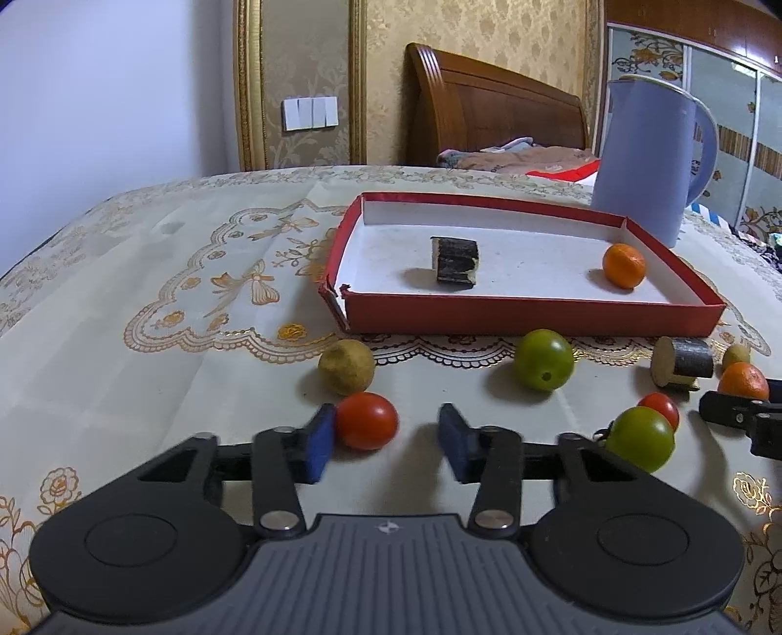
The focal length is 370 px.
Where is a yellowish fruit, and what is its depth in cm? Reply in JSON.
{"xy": [346, 367], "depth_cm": 17.6}
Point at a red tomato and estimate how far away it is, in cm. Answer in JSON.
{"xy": [367, 419], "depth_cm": 15.0}
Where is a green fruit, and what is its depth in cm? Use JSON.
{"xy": [544, 362], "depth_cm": 17.8}
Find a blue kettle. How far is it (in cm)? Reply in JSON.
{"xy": [644, 181], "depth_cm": 37.3}
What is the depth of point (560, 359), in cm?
17.7
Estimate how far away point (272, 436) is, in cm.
9.5
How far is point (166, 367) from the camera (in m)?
0.20
